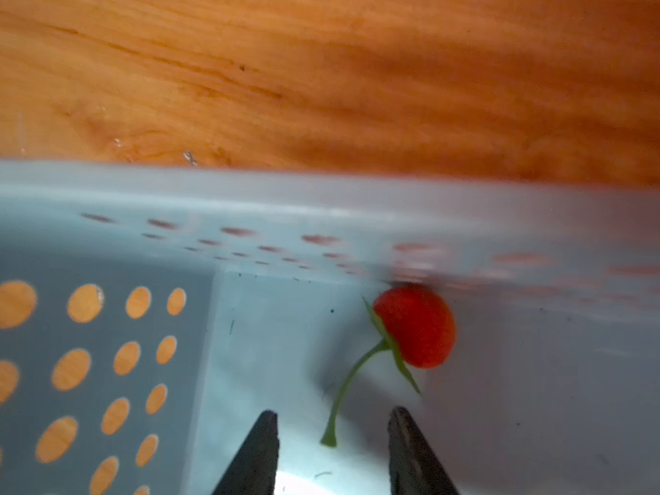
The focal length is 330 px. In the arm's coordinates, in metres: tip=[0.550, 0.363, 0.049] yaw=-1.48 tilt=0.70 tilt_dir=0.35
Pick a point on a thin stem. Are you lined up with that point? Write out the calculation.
Thin stem: pixel (352, 381)
Where the gripper would land if lowered vertically: (350, 410)
Error right in the picture: about 0.001 m
Error up in the picture: about 0.009 m
Picture right, in the arm's axes = (cos(yaw), sin(yaw)) = (cos(-1.48), sin(-1.48)) = (0.091, -0.996)
Picture up, in the arm's axes = (-sin(yaw), cos(yaw)) = (0.996, 0.091)
Move = error right * picture right + error up * picture up = 0.001 * (0.091, -0.996) + 0.009 * (0.996, 0.091) = (0.009, 0.000) m
Goal = tip + move = (0.550, 0.363) + (0.009, 0.000) = (0.559, 0.363) m
Distance to move = sqrt(0.009^2 + 0.000^2) = 0.009 m
Lined up (within 0.02 m)? 0.009 < 0.02, so yes
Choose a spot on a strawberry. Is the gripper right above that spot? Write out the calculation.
Strawberry: pixel (418, 327)
Where the gripper would land if lowered vertically: (350, 410)
Error right in the picture: about 0.025 m
Error up in the picture: about 0.027 m
Picture right, in the arm's axes = (cos(yaw), sin(yaw)) = (cos(-1.48), sin(-1.48)) = (0.091, -0.996)
Picture up, in the arm's axes = (-sin(yaw), cos(yaw)) = (0.996, 0.091)
Move = error right * picture right + error up * picture up = 0.025 * (0.091, -0.996) + 0.027 * (0.996, 0.091) = (0.029, -0.022) m
Goal = tip + move = (0.550, 0.363) + (0.029, -0.022) = (0.579, 0.341) m
Distance to move = sqrt(0.029^2 + (-0.022)^2) = 0.036 m
Lined up (within 0.02 m)? 0.036 >= 0.02, so no
